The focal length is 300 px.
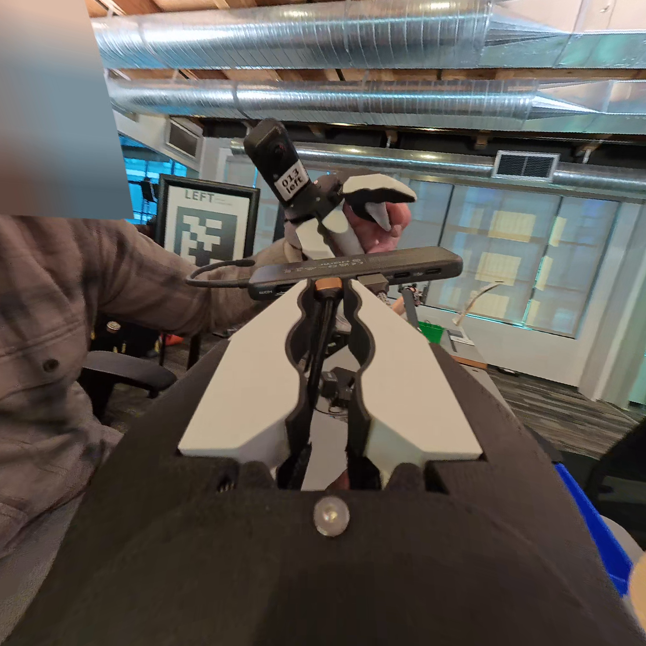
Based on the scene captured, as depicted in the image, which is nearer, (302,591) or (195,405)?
(302,591)

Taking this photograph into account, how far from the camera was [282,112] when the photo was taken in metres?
3.433

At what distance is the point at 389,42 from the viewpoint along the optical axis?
2.165m

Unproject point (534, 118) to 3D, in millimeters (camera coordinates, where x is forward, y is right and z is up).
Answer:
(2556, 1913, 1854)

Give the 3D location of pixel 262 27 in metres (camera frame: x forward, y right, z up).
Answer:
(2.395, -0.502, 2.484)

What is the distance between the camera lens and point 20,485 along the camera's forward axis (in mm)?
308

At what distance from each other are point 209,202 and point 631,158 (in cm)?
529.9

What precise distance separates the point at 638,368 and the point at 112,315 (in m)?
5.590

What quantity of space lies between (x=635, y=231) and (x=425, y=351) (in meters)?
5.799

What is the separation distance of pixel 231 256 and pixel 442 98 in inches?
120.33

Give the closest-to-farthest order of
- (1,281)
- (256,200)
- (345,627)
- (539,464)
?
(345,627) → (539,464) → (1,281) → (256,200)

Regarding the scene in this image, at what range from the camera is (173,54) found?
2.847 meters

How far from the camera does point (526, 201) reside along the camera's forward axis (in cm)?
436.4

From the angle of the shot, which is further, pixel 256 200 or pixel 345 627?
pixel 256 200

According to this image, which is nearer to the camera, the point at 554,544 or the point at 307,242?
the point at 554,544

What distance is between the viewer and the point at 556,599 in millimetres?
42

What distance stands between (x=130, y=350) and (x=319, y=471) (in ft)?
4.892

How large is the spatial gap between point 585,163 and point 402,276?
5.069m

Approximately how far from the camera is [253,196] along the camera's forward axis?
0.696m

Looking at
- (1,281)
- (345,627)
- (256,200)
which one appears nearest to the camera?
(345,627)

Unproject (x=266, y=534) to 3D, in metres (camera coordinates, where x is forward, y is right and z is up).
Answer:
(0.049, -0.009, -0.033)

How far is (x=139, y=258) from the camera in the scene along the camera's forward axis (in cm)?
41.9

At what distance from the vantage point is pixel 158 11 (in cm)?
310.4
